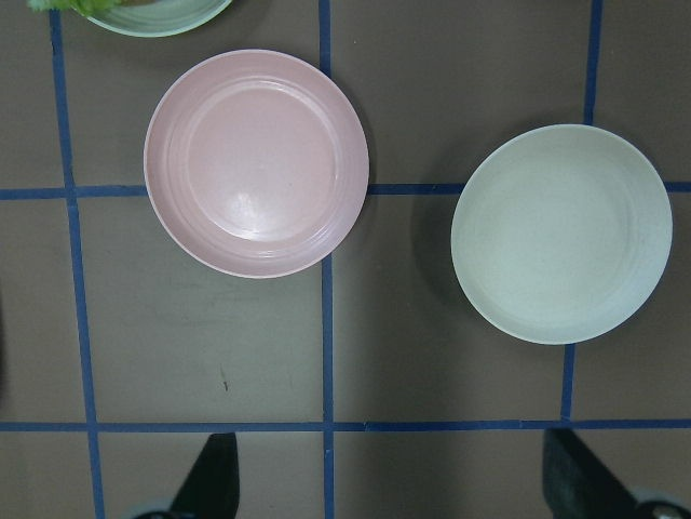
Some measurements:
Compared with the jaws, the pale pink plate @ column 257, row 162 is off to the left.
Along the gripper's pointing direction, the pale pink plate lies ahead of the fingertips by 12.7 inches.
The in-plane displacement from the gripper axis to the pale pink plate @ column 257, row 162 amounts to 3.9 inches left and 4.5 inches up.
